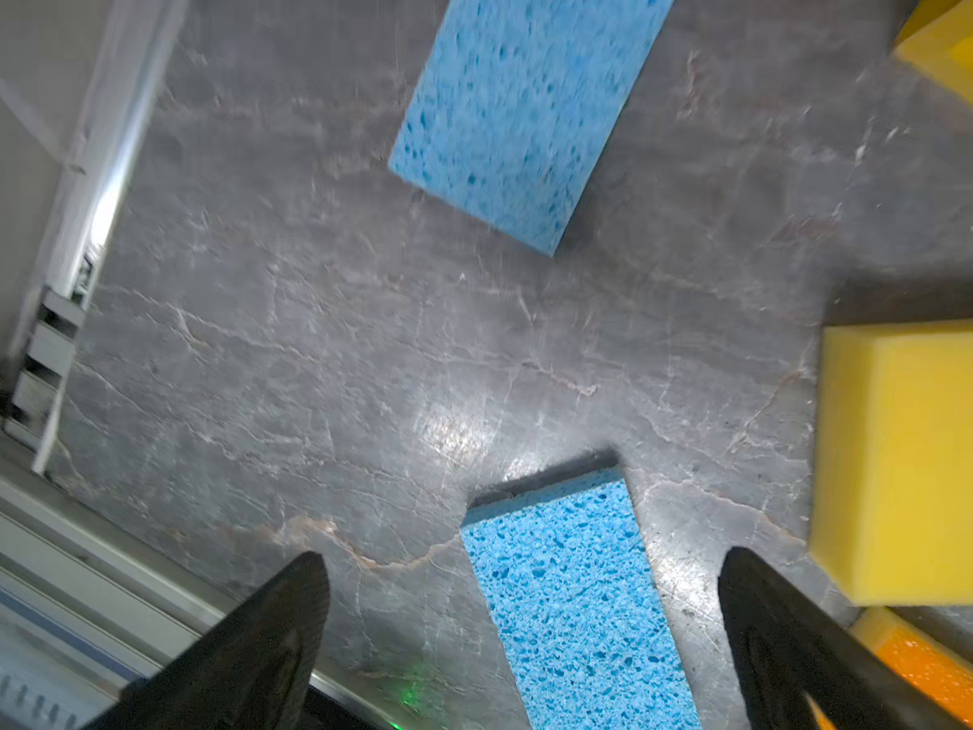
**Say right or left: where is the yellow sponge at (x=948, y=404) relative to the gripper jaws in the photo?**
right

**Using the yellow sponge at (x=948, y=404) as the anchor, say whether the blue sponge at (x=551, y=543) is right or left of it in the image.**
left

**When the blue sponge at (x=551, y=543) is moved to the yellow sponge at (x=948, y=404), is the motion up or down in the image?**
up

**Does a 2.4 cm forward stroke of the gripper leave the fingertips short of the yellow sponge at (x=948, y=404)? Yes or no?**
Yes

